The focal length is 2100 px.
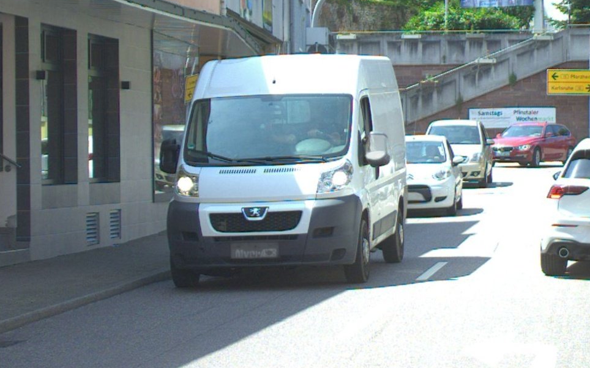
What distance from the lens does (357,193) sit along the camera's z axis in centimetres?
2154

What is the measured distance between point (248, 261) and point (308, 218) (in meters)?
0.78

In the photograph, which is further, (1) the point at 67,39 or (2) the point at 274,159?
(1) the point at 67,39

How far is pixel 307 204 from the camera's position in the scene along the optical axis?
21.5 meters

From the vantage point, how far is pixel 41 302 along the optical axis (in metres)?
19.0

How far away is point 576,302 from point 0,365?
5.71 meters

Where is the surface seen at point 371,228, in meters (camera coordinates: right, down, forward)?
(0.78, 0.46, 21.40)

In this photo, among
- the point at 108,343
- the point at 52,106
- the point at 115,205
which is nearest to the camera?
the point at 108,343

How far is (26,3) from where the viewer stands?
23502mm

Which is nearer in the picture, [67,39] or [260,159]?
[260,159]

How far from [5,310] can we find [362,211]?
4.65 meters

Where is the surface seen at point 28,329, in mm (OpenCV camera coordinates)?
(-2197, 1198, 17369)

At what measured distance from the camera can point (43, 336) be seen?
16886 millimetres

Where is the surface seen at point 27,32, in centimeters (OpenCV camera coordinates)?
(-310, -175, 2438)

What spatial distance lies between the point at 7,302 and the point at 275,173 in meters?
3.86

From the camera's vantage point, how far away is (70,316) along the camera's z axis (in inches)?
733

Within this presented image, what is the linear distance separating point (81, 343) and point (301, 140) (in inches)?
262

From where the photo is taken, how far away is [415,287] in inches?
824

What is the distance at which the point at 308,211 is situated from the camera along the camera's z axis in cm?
2141

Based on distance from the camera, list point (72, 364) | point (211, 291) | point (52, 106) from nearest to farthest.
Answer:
point (72, 364) < point (211, 291) < point (52, 106)

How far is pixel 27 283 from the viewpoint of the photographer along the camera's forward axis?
2090 cm

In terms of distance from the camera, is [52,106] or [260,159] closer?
[260,159]

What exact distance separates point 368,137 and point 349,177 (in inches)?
65.0
